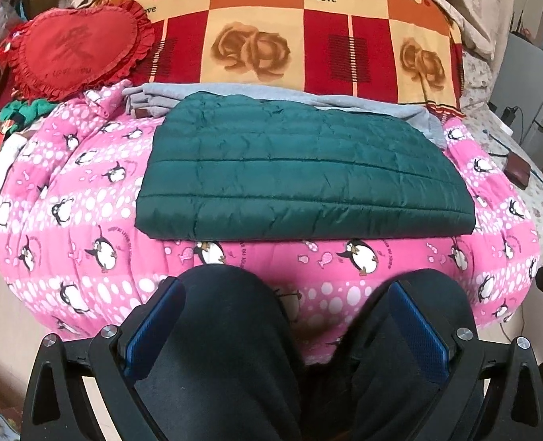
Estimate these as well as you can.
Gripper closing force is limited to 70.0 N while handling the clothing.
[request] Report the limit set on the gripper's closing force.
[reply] The gripper's closing force is limited to 70.0 N.
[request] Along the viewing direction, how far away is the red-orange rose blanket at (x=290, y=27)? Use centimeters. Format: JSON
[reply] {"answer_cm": 50.2}
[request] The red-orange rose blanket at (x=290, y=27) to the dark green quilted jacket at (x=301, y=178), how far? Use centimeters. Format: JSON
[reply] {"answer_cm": 53.8}
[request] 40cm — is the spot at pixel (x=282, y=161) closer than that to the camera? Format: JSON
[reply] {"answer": true}
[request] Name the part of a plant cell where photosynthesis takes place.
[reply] The chloroplast
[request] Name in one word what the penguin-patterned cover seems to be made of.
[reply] Fabric
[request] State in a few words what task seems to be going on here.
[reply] Folding clothes on a bed
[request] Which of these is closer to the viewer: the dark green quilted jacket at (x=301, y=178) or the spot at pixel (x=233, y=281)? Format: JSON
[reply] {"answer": "spot at pixel (x=233, y=281)"}
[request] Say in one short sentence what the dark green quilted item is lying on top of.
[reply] The dark green quilted item is lying on the pink blanket with penguins.
